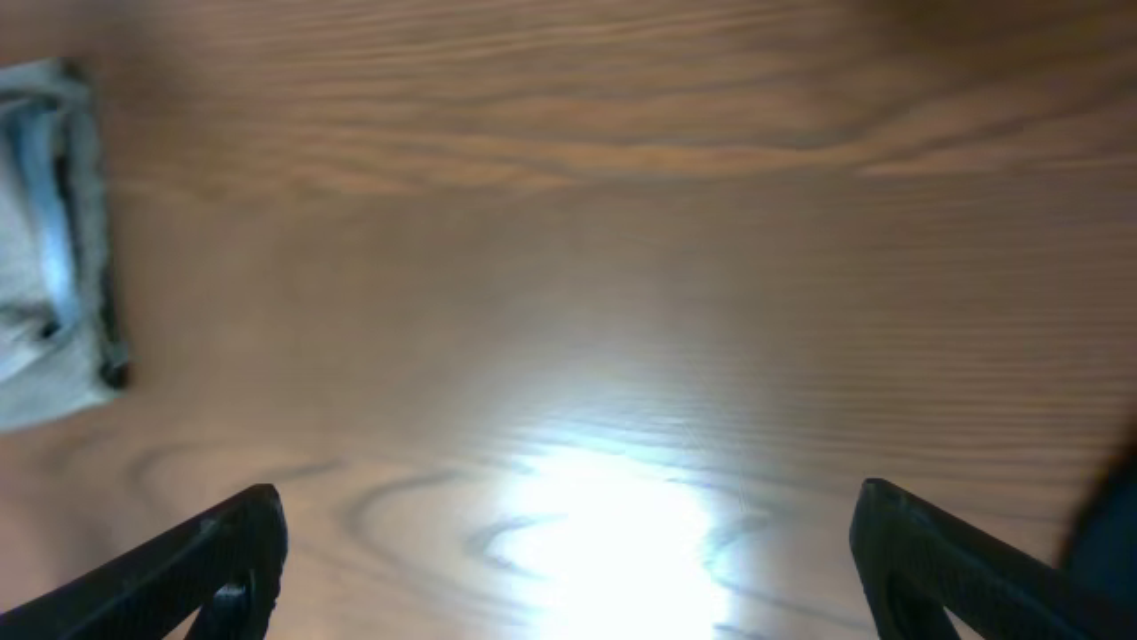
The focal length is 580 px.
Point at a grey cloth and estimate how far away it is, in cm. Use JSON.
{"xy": [61, 347], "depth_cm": 42.2}
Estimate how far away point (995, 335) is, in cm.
27.2
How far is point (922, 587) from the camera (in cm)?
7.8
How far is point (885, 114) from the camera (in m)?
0.28
